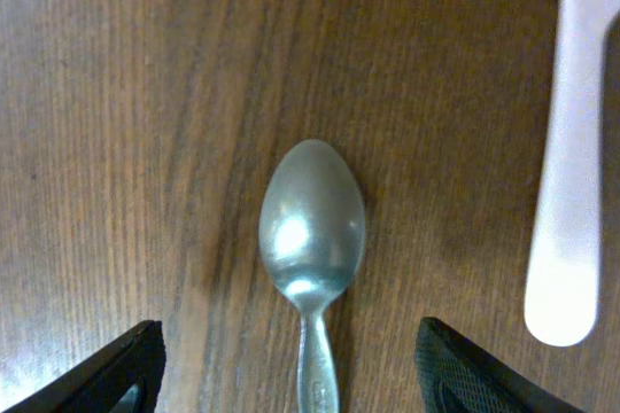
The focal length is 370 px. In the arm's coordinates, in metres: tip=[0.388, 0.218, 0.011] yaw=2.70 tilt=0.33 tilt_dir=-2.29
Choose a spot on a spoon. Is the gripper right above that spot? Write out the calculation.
Spoon: pixel (312, 212)
Spot straight below the gripper: (283, 309)
Offset right in the image ≈ 0.007 m
Offset up in the image ≈ 0.032 m
Image right, in the arm's axes = (cos(yaw), sin(yaw)) = (cos(2.70), sin(2.70)) = (-0.904, 0.427)
Image up, in the arm's axes = (-sin(yaw), cos(yaw)) = (-0.427, -0.904)
Move = offset right × image right + offset up × image up = 0.007 × (-0.904, 0.427) + 0.032 × (-0.427, -0.904) = (-0.020, -0.026) m
Goal = tip + move = (0.388, 0.218) + (-0.020, -0.026) = (0.368, 0.192) m
Distance to move = √((-0.020)² + (-0.026)²) = 0.033 m
Lined up (within 0.02 m)? 0.033 ≥ 0.02, so no
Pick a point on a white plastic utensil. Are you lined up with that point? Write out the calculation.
White plastic utensil: pixel (563, 277)
Spot straight below the gripper: (283, 309)
Offset right in the image ≈ 0.090 m
Offset up in the image ≈ 0.009 m
Image right, in the arm's axes = (cos(yaw), sin(yaw)) = (cos(2.70), sin(2.70)) = (-0.904, 0.427)
Image up, in the arm's axes = (-sin(yaw), cos(yaw)) = (-0.427, -0.904)
Move = offset right × image right + offset up × image up = 0.090 × (-0.904, 0.427) + 0.009 × (-0.427, -0.904) = (-0.085, 0.030) m
Goal = tip + move = (0.388, 0.218) + (-0.085, 0.030) = (0.303, 0.248) m
Distance to move = √((-0.085)² + 0.030²) = 0.090 m
Lined up (within 0.02 m)? 0.090 ≥ 0.02, so no
